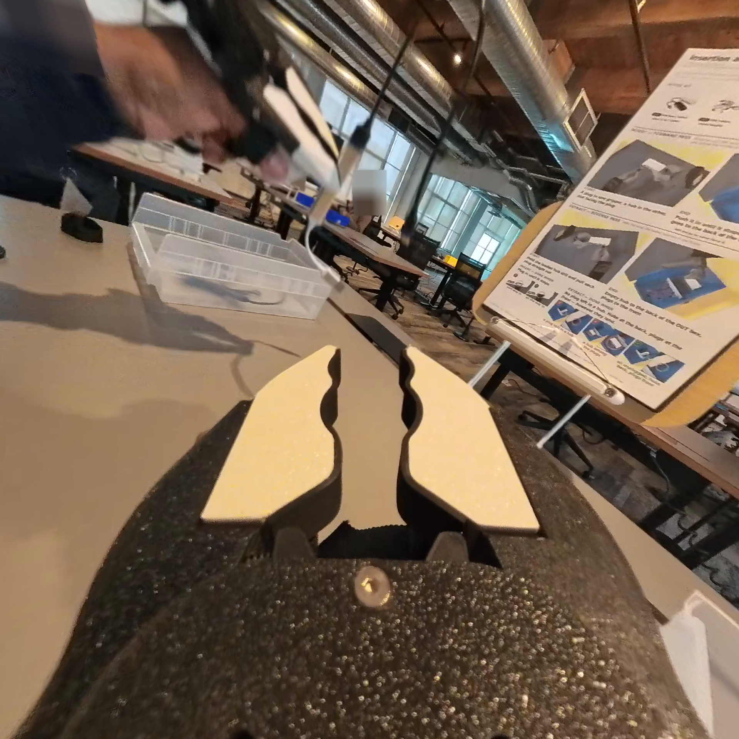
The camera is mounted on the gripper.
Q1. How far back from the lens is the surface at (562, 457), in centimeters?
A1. Roughly 245.2 centimeters.

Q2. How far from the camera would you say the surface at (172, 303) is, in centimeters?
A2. Its depth is about 45.6 centimeters.

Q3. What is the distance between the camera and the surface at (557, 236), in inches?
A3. The surface at (557, 236) sits about 19.5 inches away.

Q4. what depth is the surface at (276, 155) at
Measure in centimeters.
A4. 26.3 centimeters, roughly.

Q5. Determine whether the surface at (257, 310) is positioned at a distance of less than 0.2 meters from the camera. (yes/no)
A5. no

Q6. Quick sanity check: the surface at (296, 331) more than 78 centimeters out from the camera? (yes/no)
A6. no

